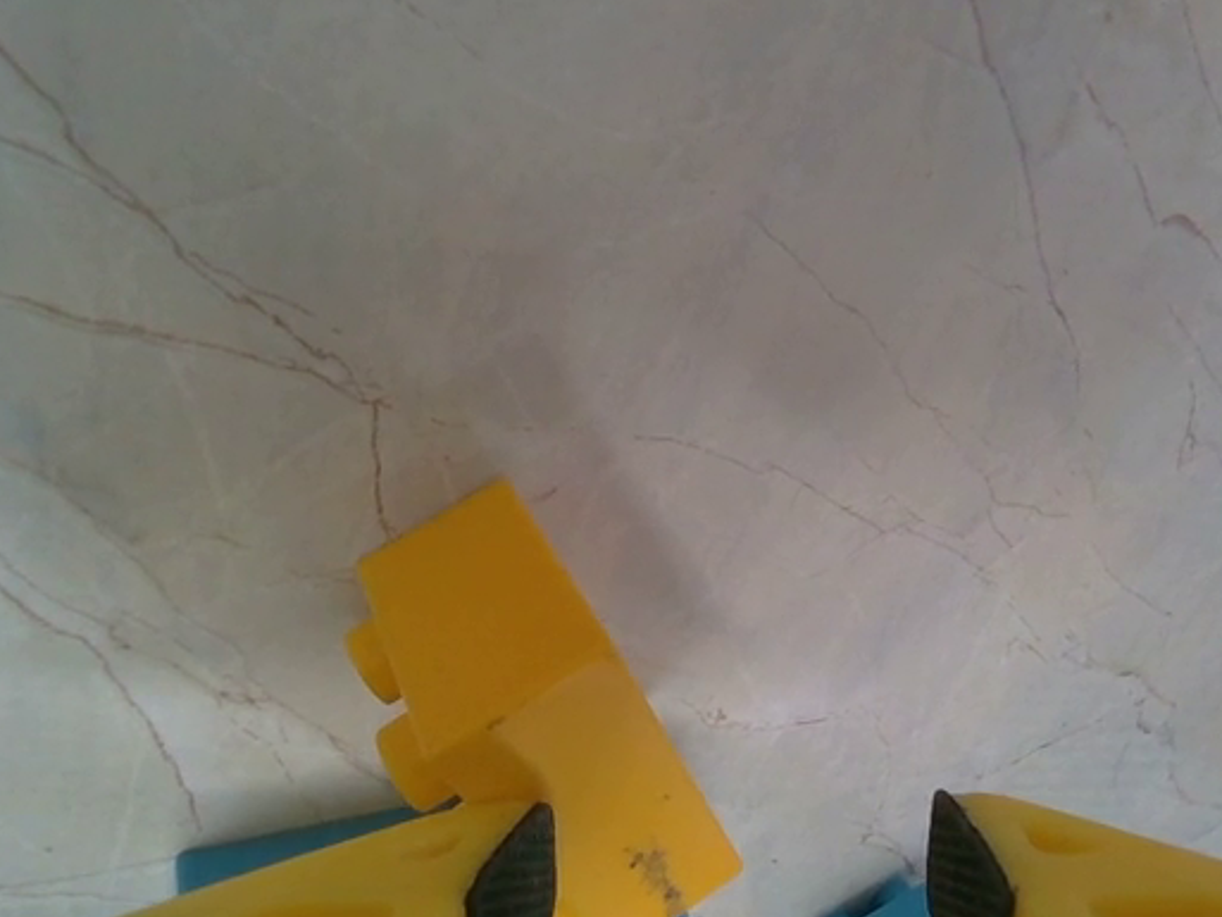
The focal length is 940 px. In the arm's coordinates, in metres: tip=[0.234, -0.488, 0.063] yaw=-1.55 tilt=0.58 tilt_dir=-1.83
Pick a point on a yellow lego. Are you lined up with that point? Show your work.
Yellow lego: pixel (522, 701)
Where the gripper would land: (693, 783)
Offset right in the picture: about -0.016 m
Offset up in the picture: about 0.018 m
Picture right, in the arm's axes = (cos(yaw), sin(yaw)) = (cos(-1.55), sin(-1.55)) = (0.021, -1.000)
Picture up, in the arm's axes = (-sin(yaw), cos(yaw)) = (1.000, 0.021)
Move = offset right * picture right + offset up * picture up = -0.016 * (0.021, -1.000) + 0.018 * (1.000, 0.021) = (0.018, 0.016) m
Target = tip + move = (0.234, -0.488) + (0.018, 0.016) = (0.252, -0.472) m
Length of the move = sqrt(0.018^2 + 0.016^2) = 0.024 m
Lined up (within 0.02 m)? 0.024 >= 0.02, so no
